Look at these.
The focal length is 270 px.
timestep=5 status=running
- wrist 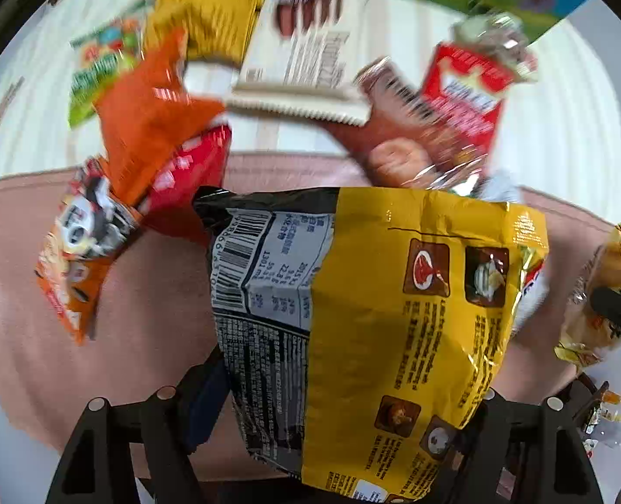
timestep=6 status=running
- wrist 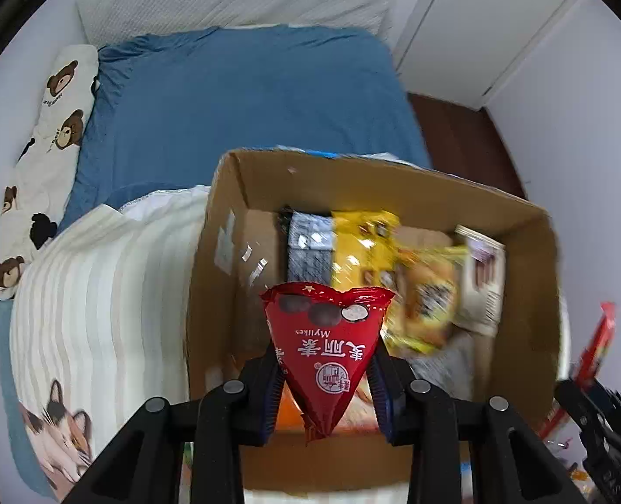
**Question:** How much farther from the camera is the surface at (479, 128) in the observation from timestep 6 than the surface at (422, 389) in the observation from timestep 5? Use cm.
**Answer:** 154.3 centimeters

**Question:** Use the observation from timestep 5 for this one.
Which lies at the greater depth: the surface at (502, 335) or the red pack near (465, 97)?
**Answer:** the red pack near (465, 97)

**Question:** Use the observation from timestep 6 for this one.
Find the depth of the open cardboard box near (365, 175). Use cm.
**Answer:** approximately 19.8 centimeters

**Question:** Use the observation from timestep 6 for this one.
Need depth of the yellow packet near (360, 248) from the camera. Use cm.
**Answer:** approximately 23.8 centimeters

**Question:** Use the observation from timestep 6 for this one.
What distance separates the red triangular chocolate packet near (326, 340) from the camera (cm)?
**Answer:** approximately 8.5 centimeters

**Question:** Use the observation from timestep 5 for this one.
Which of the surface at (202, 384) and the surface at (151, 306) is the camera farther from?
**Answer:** the surface at (151, 306)

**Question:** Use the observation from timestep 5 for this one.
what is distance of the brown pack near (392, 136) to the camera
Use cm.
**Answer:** approximately 19.6 centimeters

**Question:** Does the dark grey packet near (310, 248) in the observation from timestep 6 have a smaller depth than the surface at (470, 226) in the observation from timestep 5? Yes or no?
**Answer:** no

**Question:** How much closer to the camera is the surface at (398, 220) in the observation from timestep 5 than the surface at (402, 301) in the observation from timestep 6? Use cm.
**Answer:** 15.9 centimeters

